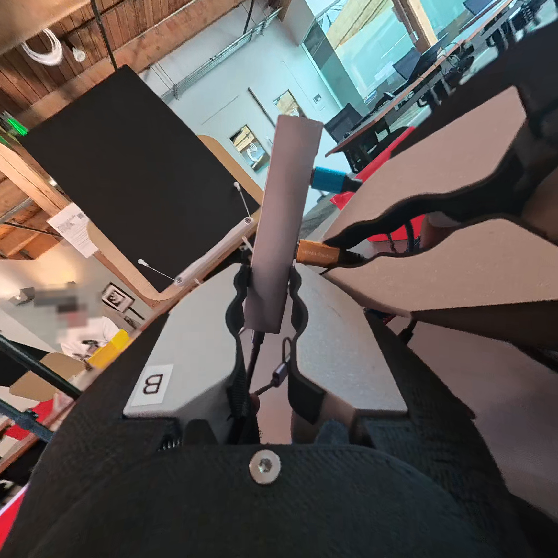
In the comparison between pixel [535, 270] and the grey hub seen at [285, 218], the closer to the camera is pixel [535, 270].
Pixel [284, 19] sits 488.0 centimetres from the camera.
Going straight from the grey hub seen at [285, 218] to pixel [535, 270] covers 9.0 centimetres.
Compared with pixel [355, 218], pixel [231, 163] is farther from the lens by 46.5 centimetres.
